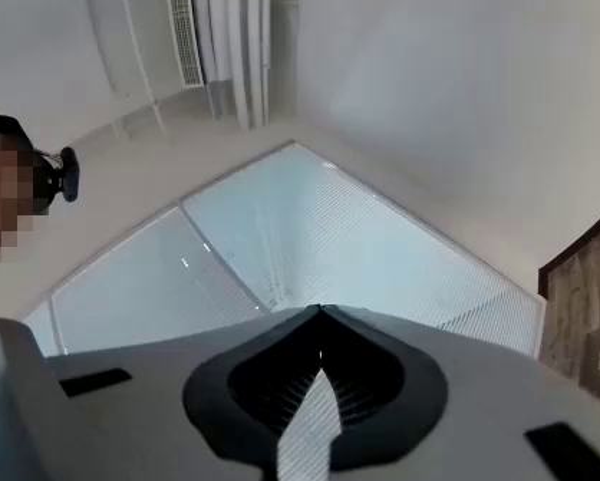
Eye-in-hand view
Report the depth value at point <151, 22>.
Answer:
88 centimeters
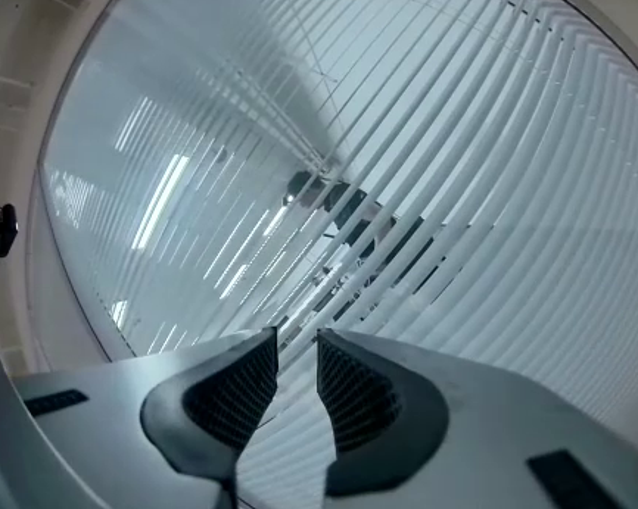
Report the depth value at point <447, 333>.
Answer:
21 centimeters
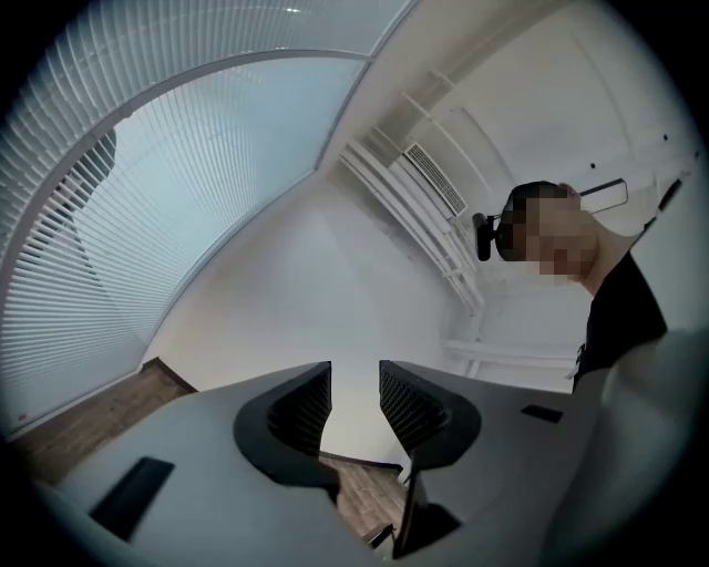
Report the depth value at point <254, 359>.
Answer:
119 centimeters
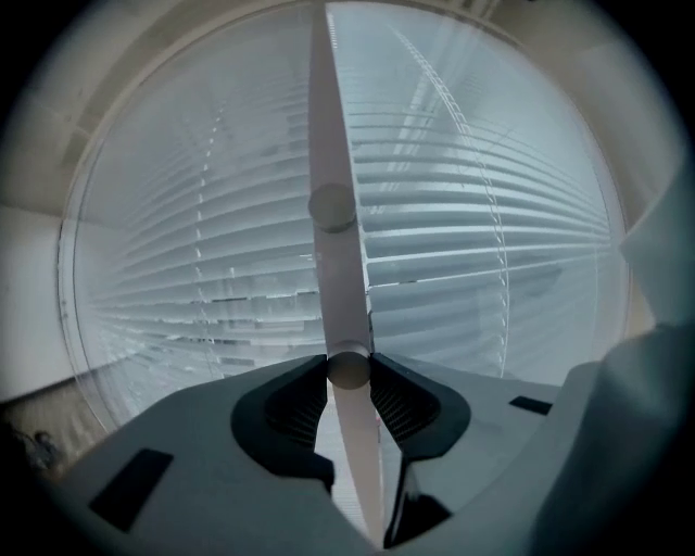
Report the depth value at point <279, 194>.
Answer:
14 centimeters
